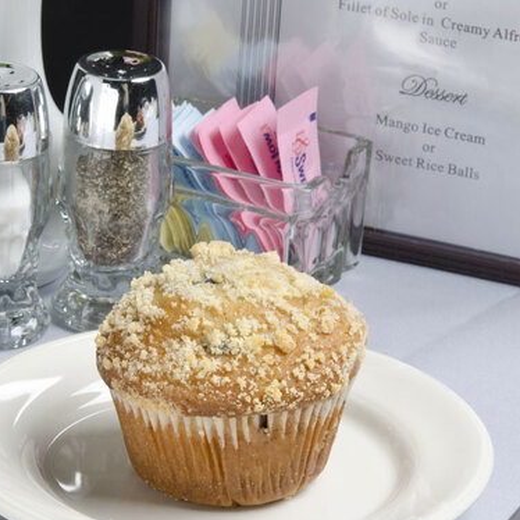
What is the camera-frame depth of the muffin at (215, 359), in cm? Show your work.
Edges: (95, 361), (363, 361)
True size across the line of sight ≈ 7.6 cm
Apparent size = 363 − 95 = 268 px
Focal length ≈ 2690 px
Distance from the camera = focal length × true size / apparent size = 2690 × 7.6 / 268 = 76.3 cm
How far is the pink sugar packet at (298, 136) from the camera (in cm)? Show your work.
Edges: (300, 94), (304, 184)
True size across the line of sight ≈ 3.1 cm
Apparent size = √((304 − 300)² + (184 − 94)²) = 90 px
Distance from the camera = focal length × true size / apparent size = 2690 × 3.1 / 90 = 92.7 cm
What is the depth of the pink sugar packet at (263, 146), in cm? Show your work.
Edges: (264, 97), (273, 209)
True size across the line of sight ≈ 3.9 cm
Apparent size = √((273 − 264)² + (209 − 97)²) = 112 px
Distance from the camera = focal length × true size / apparent size = 2690 × 3.9 / 112 = 93.7 cm
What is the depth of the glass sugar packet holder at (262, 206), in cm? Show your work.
Edges: (167, 210), (365, 208)
True size across the line of sight ≈ 6.7 cm
Apparent size = √((365 − 167)² + (210 − 208)²) = 198 px
Distance from the camera = focal length × true size / apparent size = 2690 × 6.7 / 198 = 91.0 cm
